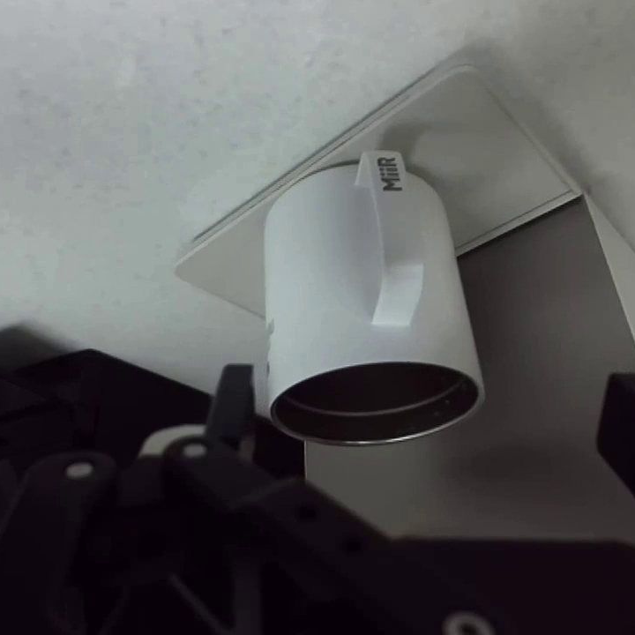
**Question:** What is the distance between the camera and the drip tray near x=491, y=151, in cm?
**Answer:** 27.4

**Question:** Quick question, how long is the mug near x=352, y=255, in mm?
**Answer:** 121

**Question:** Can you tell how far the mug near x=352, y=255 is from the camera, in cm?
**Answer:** 23.8

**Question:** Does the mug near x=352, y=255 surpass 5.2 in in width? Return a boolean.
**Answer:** false

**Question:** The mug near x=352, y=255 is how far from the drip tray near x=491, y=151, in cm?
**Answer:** 8.5

